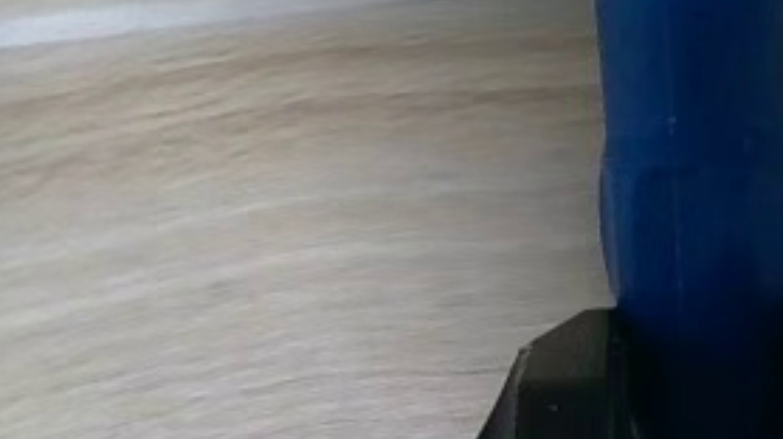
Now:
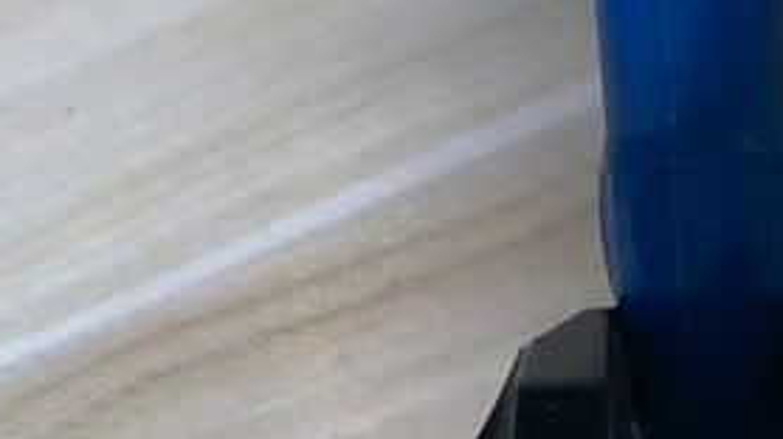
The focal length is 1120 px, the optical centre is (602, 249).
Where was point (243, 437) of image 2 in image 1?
[411, 217]
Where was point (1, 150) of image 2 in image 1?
out of view
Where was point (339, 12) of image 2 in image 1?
out of view
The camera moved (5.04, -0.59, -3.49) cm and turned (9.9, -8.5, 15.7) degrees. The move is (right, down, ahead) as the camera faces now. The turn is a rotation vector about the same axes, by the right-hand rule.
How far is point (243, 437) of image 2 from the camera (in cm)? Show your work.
Match in image 1: (411, 217)
Lens distortion: small
Corrected for the turn = (411, 217) rotated by (-9.9, 8.5, -15.7) degrees = (601, 439)
Parallax in x = 601 - 243 = 358 px
Pixels from centre = 601 - 602 = -1 px
Depth = (focal length · move right - pixels from centre · move ahead) / parallax = (1120 · 5.04 - (-1) · (-3.49)) / 358 = (5644.8 - 3.49) / 358 = 5641.31 / 358 = 15.8 cm
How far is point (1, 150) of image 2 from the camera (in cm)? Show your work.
Match in image 1: out of view, so can't triangulate
Depth by eye ≈ 16.9 cm
